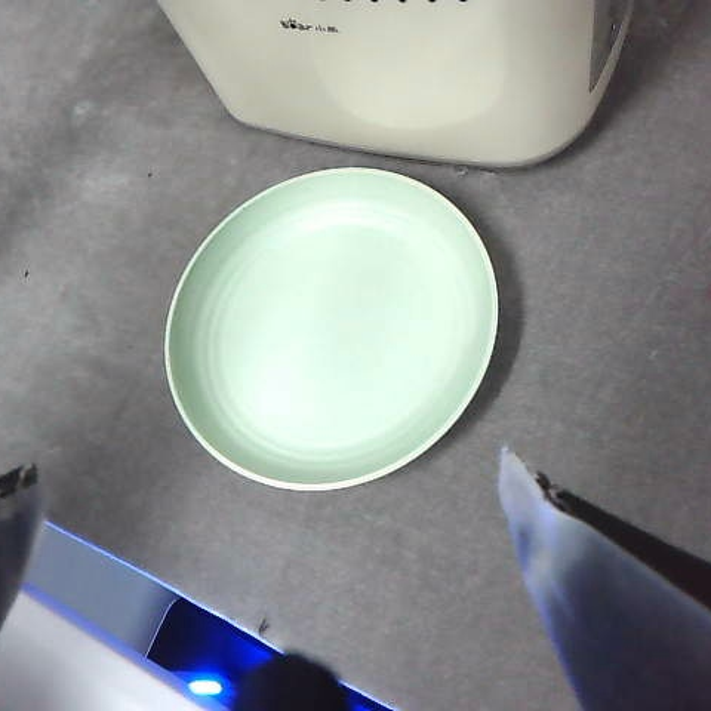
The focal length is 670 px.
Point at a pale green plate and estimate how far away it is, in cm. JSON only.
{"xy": [331, 332], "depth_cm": 40.2}
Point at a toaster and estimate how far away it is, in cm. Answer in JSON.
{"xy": [485, 82], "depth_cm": 32.0}
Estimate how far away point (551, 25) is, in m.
0.29
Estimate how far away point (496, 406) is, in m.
0.36
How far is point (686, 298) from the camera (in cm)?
34.2
